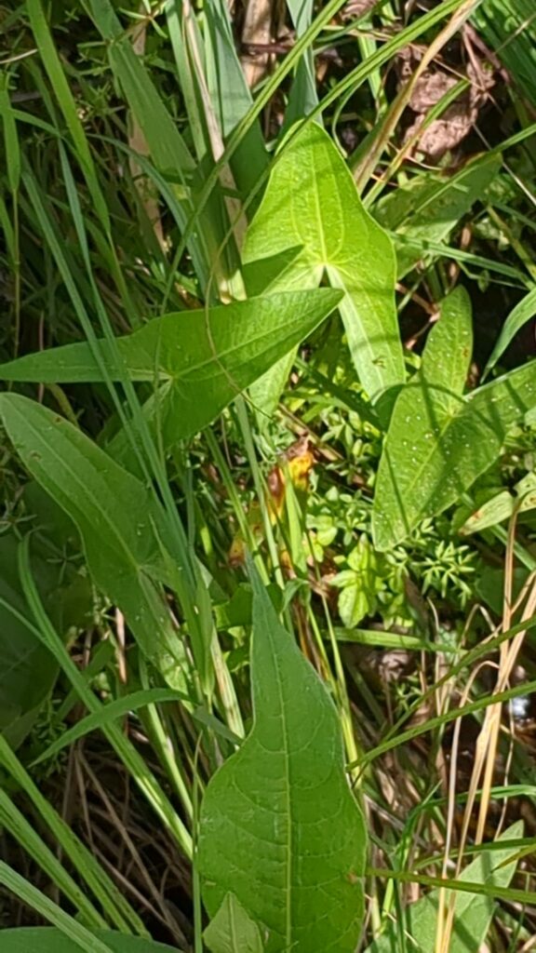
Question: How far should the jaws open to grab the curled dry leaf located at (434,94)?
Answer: ~5.0 cm

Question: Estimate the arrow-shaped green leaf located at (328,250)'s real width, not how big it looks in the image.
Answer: ~7.8 cm

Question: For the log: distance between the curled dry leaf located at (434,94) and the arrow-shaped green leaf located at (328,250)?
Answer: ~15.3 cm

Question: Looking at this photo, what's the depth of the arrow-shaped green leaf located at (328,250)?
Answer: ~84.8 cm

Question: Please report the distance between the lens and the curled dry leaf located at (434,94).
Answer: ~93.6 cm

